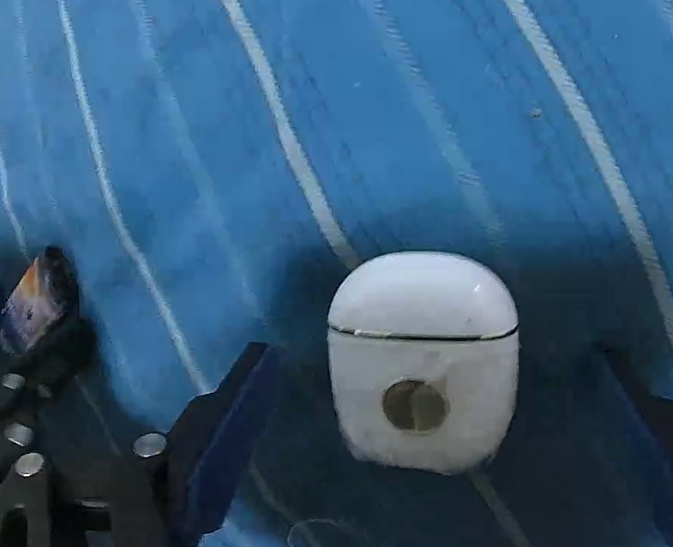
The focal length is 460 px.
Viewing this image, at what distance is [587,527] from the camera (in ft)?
0.337

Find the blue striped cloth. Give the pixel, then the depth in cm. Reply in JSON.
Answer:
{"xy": [360, 17], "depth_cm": 10.0}

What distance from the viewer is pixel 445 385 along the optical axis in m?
0.087

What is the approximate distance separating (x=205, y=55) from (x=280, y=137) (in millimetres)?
34

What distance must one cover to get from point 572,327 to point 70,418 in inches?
6.90

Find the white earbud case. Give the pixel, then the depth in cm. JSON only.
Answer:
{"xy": [424, 363], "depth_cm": 8.7}

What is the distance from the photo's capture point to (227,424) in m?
0.087

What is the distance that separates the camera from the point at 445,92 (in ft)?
0.317

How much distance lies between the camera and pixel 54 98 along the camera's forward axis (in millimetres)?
134

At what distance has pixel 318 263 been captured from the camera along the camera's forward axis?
0.368 ft

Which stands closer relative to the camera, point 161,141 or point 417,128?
point 417,128

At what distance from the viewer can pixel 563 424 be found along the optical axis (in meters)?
0.101

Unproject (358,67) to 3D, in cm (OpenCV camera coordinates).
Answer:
(0.4, -4.8, 10.2)

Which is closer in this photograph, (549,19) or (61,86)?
(549,19)

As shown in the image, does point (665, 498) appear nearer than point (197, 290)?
Yes

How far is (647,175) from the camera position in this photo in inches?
3.37

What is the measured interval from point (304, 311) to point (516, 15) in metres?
0.087

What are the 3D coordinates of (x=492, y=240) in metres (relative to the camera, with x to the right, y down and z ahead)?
(0.034, -0.007, 0.099)
